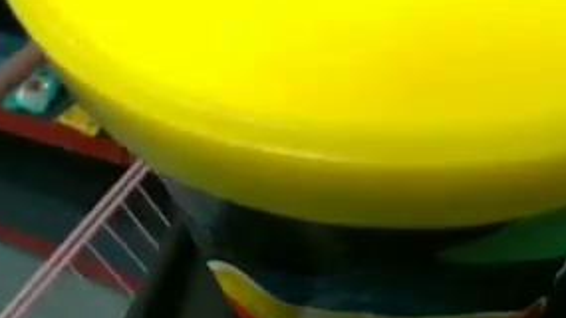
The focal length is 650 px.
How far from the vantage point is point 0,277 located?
1.667m

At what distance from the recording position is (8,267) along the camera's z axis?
1.678m

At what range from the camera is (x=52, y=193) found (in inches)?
65.71

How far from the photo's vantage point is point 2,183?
1739mm

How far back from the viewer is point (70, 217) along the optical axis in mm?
1596

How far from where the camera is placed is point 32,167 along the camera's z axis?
1749 mm

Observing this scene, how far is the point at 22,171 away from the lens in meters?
1.752

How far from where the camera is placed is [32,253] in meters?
1.634
